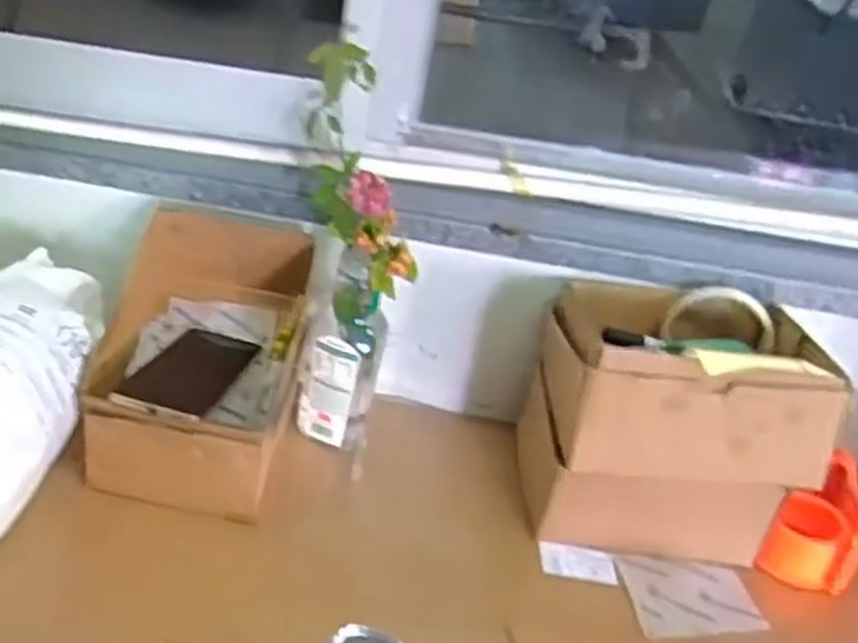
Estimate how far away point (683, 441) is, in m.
0.69
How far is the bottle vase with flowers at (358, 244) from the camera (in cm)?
75.8
